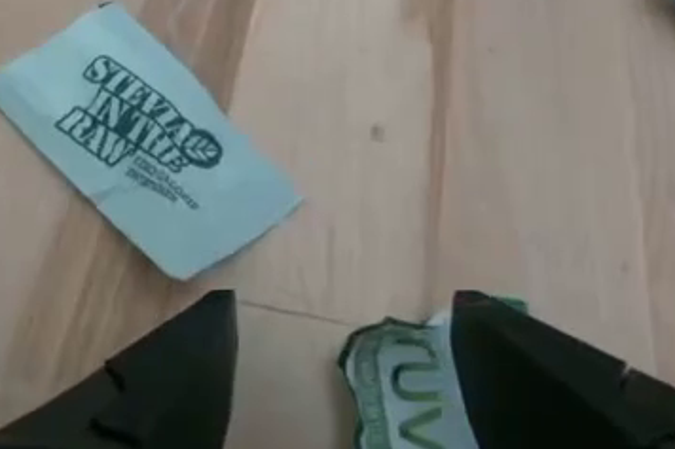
To reach the Truvia sachet at (x=410, y=436), the Stevia sachet at (x=141, y=163) would have to move horizontally in the image, toward the right.
The Stevia sachet at (x=141, y=163) is the target; the vertical direction the Truvia sachet at (x=410, y=436) needs to travel in the image is up.
